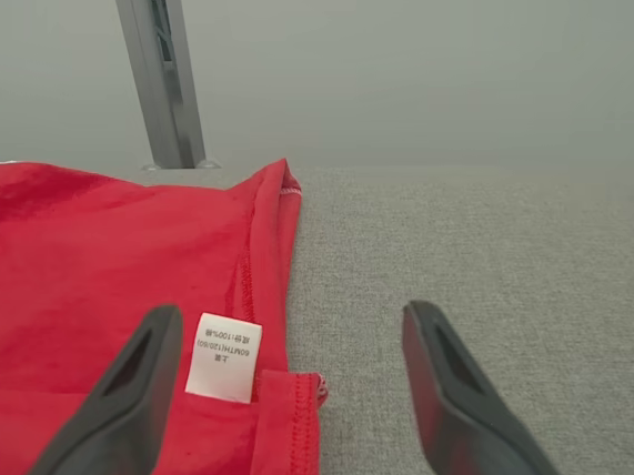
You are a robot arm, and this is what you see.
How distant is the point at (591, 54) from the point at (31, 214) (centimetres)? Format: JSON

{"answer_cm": 60.2}

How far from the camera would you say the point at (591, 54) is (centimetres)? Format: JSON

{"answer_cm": 63.7}

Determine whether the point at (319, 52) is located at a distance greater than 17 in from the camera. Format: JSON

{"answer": true}

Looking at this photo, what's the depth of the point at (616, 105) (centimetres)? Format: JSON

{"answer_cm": 66.5}

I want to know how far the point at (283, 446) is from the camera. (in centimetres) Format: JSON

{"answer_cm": 16.3}

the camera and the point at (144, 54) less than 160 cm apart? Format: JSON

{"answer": true}

